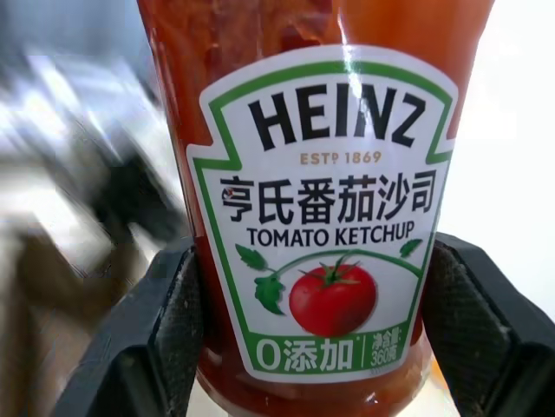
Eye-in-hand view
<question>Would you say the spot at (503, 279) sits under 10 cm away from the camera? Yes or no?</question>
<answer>Yes</answer>
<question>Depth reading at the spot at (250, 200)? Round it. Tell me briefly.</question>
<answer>6 cm or so.</answer>
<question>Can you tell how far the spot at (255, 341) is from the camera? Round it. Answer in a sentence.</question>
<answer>It's roughly 7 cm from the lens.</answer>
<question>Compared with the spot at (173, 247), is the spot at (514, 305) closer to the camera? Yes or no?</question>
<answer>Yes</answer>
